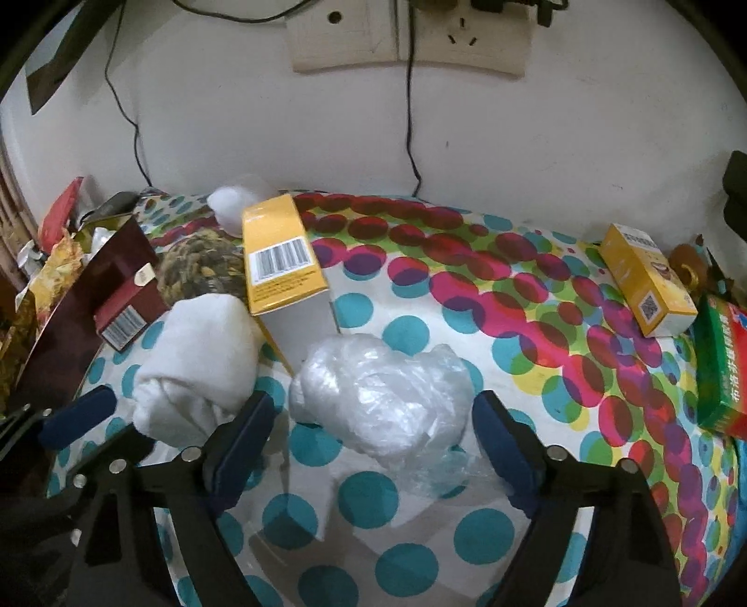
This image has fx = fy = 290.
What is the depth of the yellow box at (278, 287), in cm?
11.0
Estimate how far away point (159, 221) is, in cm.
26.5
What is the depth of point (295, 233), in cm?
12.1
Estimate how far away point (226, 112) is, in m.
0.201
